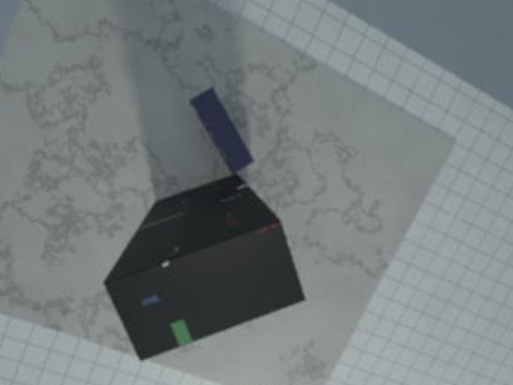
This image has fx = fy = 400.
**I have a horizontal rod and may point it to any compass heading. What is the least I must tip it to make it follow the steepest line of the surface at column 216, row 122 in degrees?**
0°.

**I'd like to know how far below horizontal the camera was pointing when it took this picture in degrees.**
79°.

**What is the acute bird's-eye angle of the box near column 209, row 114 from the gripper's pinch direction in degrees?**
59°.

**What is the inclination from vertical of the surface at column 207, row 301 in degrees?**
90°.

